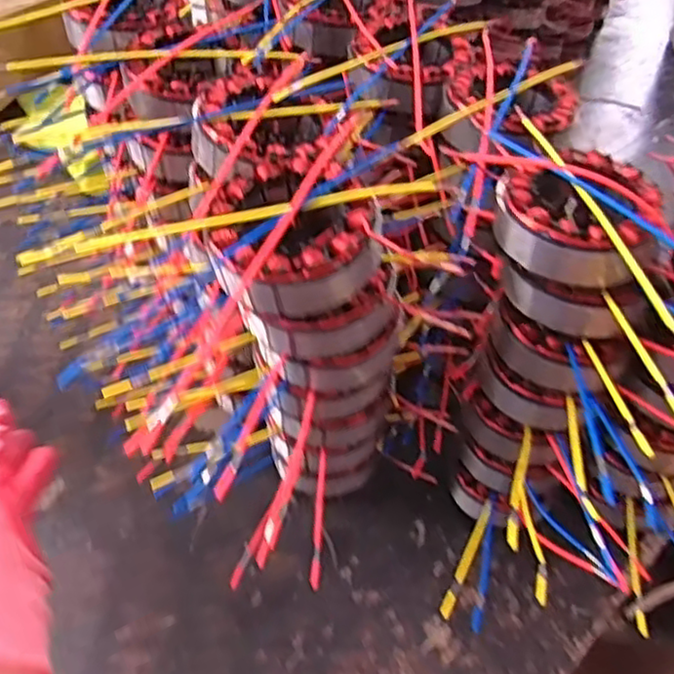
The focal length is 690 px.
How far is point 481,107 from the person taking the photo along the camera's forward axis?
0.41 metres

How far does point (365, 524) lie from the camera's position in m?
0.52

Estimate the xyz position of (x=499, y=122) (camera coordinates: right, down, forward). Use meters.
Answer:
(0.100, -0.128, 0.408)

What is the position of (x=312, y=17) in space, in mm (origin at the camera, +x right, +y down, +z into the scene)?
(-14, -232, 510)

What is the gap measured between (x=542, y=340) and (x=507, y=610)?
0.20m

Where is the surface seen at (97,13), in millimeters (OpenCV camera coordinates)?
(-159, -219, 488)

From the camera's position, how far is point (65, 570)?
48.5 cm

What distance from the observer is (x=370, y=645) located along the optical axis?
1.478 ft

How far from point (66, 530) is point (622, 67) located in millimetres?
1080

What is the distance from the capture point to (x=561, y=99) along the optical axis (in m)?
0.44

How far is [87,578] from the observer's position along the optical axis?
0.48 m

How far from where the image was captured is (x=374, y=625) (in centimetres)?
45.9

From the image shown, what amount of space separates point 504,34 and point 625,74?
510mm

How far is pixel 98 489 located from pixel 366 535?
0.21 meters

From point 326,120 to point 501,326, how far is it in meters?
0.16

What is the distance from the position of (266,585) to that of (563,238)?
0.31 m

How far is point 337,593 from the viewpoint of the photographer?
0.48 m

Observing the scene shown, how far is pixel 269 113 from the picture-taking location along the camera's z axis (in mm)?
399
